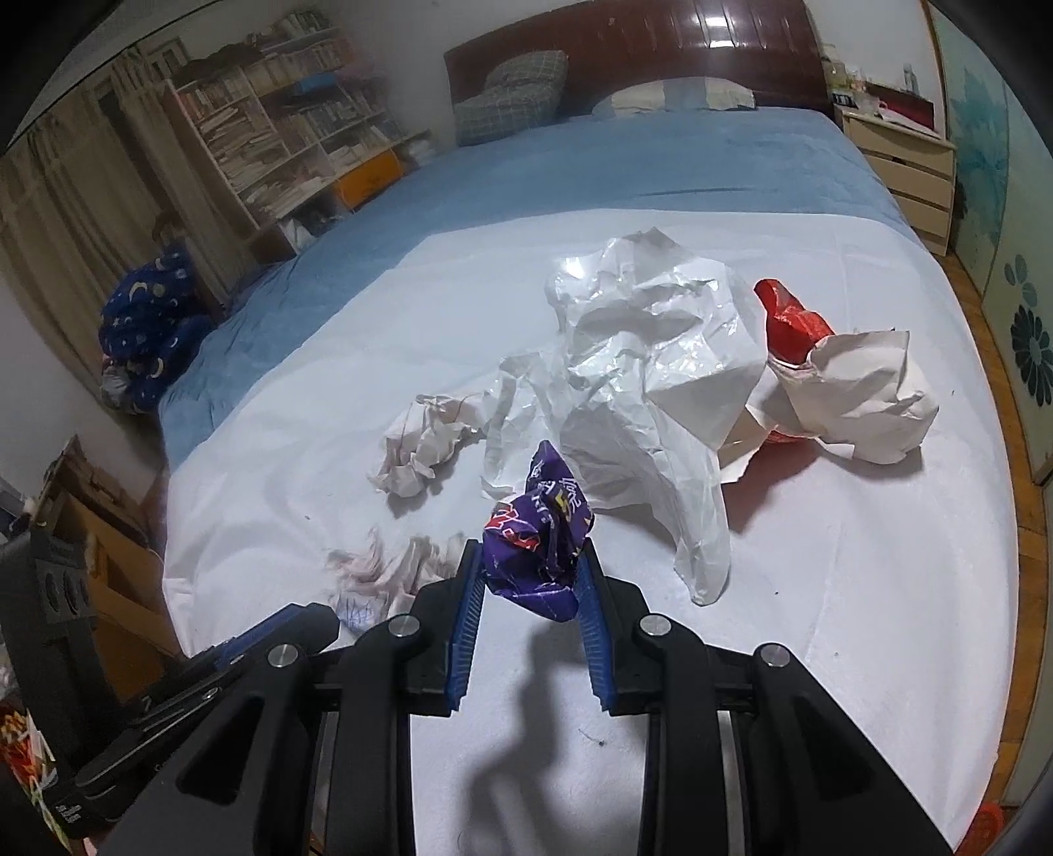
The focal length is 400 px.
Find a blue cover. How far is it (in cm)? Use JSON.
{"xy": [773, 159], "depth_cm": 52.6}
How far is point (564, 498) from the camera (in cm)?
12.5
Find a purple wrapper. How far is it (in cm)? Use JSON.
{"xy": [535, 533], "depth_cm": 11.5}
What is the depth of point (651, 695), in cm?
6.4
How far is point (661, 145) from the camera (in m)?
0.70
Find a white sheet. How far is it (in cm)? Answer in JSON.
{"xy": [868, 551], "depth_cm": 13.1}
